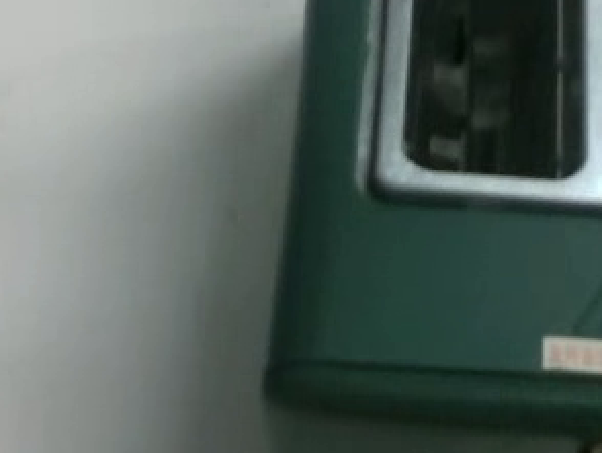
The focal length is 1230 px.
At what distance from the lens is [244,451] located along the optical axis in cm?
38.0

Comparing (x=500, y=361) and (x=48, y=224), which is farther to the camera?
(x=48, y=224)

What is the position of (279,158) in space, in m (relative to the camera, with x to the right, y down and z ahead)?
(-0.007, -0.023, 0.431)

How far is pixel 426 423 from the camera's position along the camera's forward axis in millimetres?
217

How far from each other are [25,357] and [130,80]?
0.355ft

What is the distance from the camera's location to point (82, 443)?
38.4 centimetres

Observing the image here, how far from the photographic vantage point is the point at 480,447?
0.731 feet

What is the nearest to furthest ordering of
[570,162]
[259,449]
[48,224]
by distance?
[570,162] → [259,449] → [48,224]

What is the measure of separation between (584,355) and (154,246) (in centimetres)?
22.6

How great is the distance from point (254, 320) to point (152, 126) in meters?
0.083

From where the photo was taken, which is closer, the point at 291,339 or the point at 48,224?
the point at 291,339

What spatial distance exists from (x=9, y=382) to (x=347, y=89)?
19.7 centimetres

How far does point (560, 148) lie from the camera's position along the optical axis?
244 mm

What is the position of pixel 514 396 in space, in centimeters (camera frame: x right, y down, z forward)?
(3.7, 3.0, 21.3)

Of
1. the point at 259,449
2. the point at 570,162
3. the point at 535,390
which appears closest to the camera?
the point at 535,390

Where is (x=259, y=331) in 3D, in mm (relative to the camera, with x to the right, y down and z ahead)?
(-14, 34, 400)

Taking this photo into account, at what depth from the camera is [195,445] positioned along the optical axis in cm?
38.2

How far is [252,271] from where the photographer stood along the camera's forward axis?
410mm

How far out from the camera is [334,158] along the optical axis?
9.28 inches

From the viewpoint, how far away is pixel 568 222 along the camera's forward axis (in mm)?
226

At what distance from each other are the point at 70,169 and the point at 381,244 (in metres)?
0.227

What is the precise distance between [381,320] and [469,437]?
0.027 meters
